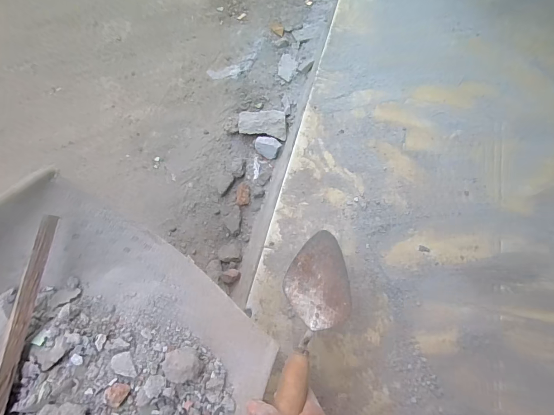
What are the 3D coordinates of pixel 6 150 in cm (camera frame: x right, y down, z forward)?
(-64.2, -13.5, 79.9)

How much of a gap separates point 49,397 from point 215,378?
0.18m

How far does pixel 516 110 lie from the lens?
690 mm

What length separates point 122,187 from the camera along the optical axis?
30.43 inches

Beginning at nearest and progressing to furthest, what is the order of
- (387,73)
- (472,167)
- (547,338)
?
1. (547,338)
2. (472,167)
3. (387,73)

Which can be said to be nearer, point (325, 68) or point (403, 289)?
point (403, 289)

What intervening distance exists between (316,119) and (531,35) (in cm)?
56.3

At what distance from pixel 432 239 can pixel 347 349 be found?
0.24 metres

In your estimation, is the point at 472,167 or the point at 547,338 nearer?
the point at 547,338

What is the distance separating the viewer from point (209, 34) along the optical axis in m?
0.98

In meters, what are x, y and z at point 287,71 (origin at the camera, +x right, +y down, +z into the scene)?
(0.029, -0.373, 0.922)

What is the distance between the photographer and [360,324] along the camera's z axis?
526 mm

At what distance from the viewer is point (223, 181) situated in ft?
2.60

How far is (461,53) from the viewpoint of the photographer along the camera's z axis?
74.6 cm

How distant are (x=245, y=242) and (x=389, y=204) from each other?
31.9 centimetres

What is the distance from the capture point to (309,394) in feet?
1.22

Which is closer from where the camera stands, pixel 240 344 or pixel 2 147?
pixel 240 344

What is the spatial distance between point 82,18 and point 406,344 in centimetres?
115.9

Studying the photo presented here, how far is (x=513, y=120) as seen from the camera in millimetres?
684

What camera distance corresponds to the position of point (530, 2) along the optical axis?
81.5cm

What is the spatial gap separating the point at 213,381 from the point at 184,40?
2.971ft

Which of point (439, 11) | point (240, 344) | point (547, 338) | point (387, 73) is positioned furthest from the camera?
point (439, 11)

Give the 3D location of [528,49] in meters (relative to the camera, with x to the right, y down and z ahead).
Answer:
(0.567, -0.357, 0.759)
